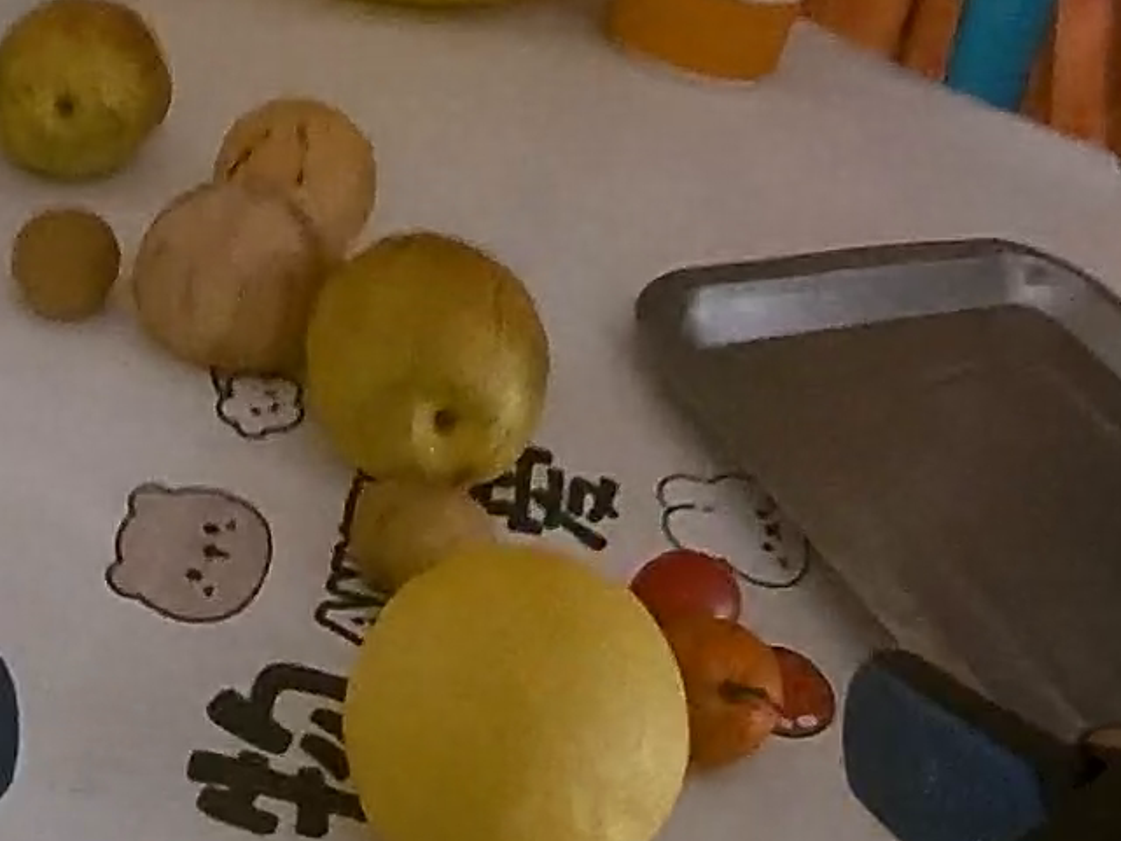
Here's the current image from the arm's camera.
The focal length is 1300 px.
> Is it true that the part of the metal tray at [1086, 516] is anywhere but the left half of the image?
yes
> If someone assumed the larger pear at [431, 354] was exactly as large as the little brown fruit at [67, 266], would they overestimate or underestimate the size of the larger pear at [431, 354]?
underestimate
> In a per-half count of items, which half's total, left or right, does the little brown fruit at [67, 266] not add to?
right
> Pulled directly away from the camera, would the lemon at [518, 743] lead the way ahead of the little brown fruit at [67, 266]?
no
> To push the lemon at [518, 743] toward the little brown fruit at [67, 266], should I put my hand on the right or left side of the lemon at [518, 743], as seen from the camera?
right
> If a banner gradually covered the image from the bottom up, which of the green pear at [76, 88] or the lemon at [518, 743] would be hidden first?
the lemon
